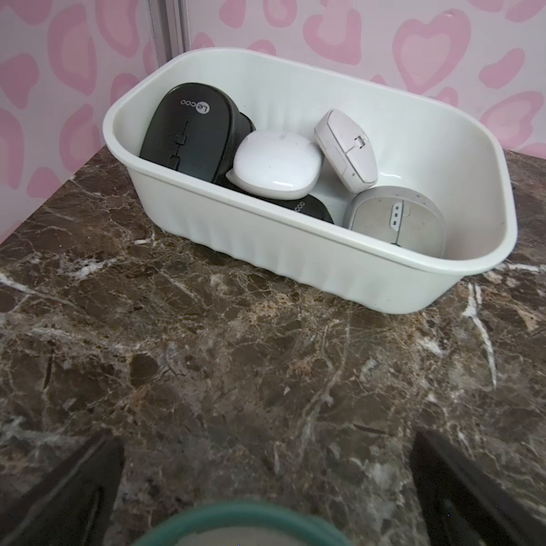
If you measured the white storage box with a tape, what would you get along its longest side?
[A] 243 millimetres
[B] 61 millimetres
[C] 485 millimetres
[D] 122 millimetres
A
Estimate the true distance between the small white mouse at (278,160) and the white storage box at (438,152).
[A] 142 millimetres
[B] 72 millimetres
A
